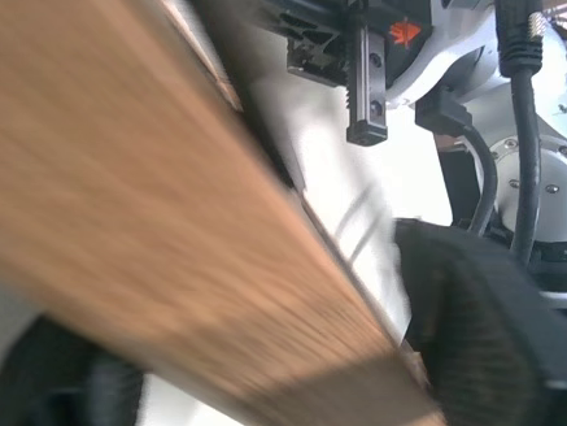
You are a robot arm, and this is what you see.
Q1. The light-wood rail located at (81, 135) — depth? A rough figure will do.
A1. 2 inches

Q2. What's the camera depth reading for pixel (142, 178)? A rough figure will do.
A2. 2 inches

Q3. At what distance from the camera does pixel (217, 383) appear? A rough figure will do.
A3. 3 inches

Q4. camera to pixel (131, 374) distance pls
A rough figure will do.
A4. 3 inches

Q5. Which lies at the greater depth: pixel (18, 366) or pixel (409, 390)?
A5. Pixel (409, 390)

Q6. Give the depth of pixel (328, 83) relative to the camera. A rough figure will do.
A6. 9 inches

Q7. How far does pixel (409, 390) sit from pixel (328, 83)? A rough figure will do.
A7. 7 inches

Q8. Can you tell if pixel (434, 378) is more than 6.1 inches away from the camera?
A8. No

